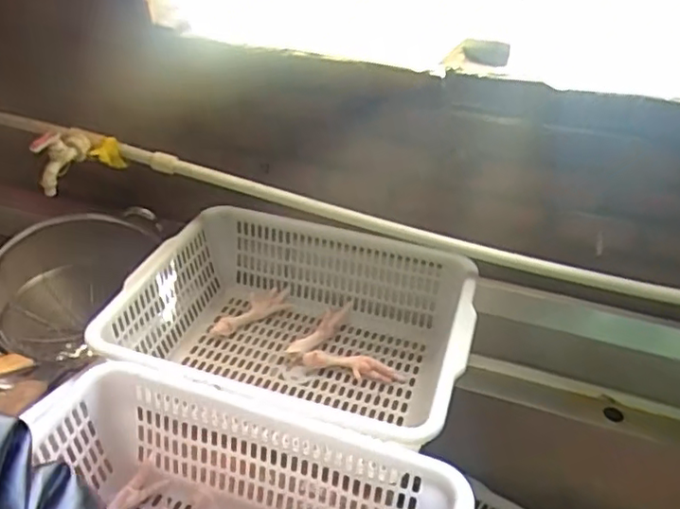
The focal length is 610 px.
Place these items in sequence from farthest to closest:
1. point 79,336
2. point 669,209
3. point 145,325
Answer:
1. point 79,336
2. point 145,325
3. point 669,209

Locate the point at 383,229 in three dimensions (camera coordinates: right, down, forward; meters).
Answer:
(0.072, -0.042, 1.015)

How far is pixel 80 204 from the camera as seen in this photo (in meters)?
1.303

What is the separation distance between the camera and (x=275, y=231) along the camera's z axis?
43.97 inches

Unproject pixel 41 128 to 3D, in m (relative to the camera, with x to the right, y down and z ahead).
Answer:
(-0.552, -0.234, 1.130)

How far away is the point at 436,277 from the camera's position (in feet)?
3.391

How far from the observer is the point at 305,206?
1.033m

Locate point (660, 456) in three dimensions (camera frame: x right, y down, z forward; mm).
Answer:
(519, 327, 989)

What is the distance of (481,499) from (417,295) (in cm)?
39.7

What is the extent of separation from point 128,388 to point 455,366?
0.419 m

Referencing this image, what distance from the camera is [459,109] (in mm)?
898

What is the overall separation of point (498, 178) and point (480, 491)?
22.29 inches

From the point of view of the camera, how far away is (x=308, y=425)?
711 millimetres

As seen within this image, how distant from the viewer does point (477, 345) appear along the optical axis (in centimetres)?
106.0

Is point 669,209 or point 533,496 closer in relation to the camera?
point 669,209

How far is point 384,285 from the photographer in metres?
1.072

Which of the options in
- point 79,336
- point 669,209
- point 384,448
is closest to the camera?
point 384,448

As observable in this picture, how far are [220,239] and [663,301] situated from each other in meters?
0.759

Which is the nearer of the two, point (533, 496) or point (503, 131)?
point (503, 131)

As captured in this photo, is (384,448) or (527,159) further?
(527,159)

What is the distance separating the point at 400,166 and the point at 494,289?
256mm

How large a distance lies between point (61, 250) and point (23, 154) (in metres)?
0.264

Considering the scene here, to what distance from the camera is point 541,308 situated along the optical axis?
1000 mm
